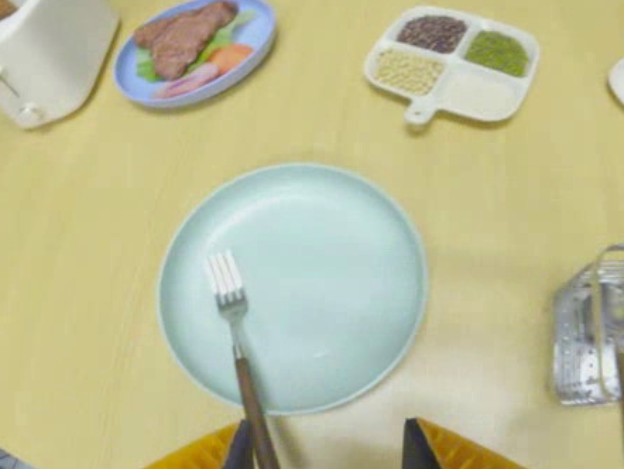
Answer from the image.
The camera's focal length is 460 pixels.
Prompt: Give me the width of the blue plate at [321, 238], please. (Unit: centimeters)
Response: Something like 20.1 cm.

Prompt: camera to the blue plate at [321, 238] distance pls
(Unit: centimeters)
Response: Around 35.3 cm.

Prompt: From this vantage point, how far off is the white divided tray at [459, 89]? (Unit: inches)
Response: 15.8 in, roughly.

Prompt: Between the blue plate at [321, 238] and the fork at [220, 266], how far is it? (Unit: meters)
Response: Approximately 0.083 m.

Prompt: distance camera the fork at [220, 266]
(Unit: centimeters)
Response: 34.9 cm or so.

